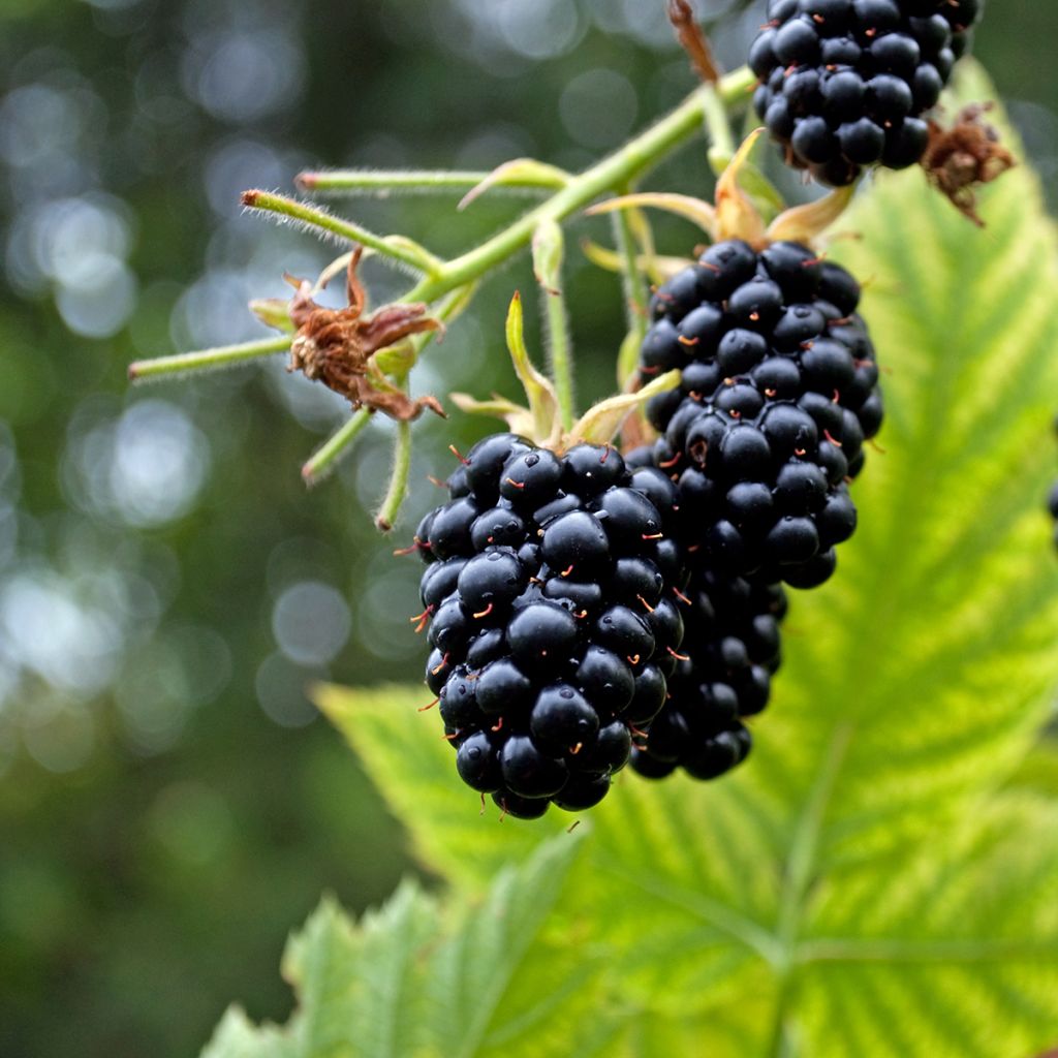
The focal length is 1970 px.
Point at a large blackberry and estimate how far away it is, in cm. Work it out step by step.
Location: (546, 621)
Edge pixels: (546, 449), (546, 808)
Size in pixels = 808 - 449 = 359 px
Actual size ≈ 2.4 cm
Depth = focal length · actual size / size in pixels = 1970 · 2.4 / 359 = 13.2 cm
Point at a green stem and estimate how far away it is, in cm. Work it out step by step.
Location: (585, 187)
Edge pixels: (404, 299), (753, 76)
Size in pixels = √((753 - 404)² + (299 - 76)²) = 414 px
Actual size ≈ 3.4 cm
Depth = focal length · actual size / size in pixels = 1970 · 3.4 / 414 = 16.2 cm
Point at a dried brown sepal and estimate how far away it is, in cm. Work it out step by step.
Location: (355, 347)
Edge pixels: (290, 279), (442, 416)
Size in pixels = √((442 - 290)² + (416 - 279)²) = 205 px
Actual size ≈ 1.5 cm
Depth = focal length · actual size / size in pixels = 1970 · 1.5 / 205 = 14.4 cm
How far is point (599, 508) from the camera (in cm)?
13.5
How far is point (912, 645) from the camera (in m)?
0.19
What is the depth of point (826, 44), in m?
0.15
